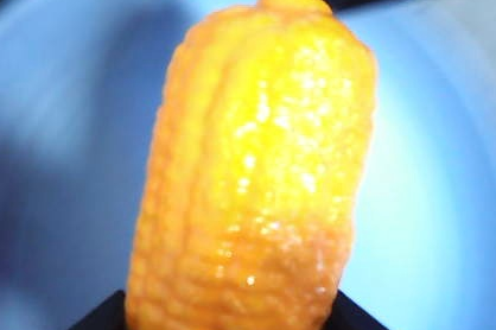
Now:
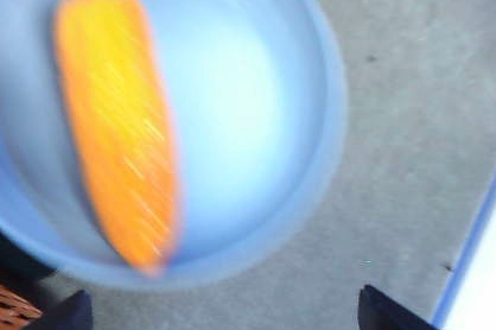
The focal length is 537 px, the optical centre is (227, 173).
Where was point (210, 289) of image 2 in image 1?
hidden
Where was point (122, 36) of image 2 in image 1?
moved
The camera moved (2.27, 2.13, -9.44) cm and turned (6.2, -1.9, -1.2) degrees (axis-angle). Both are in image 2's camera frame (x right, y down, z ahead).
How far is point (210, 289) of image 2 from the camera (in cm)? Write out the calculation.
Same point in image 1: hidden, so can't triangulate
Depth by eye ≈ 34.8 cm
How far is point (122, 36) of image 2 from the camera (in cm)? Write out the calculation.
Same point in image 1: it moved, so can't triangulate
Depth by eye ≈ 24.6 cm
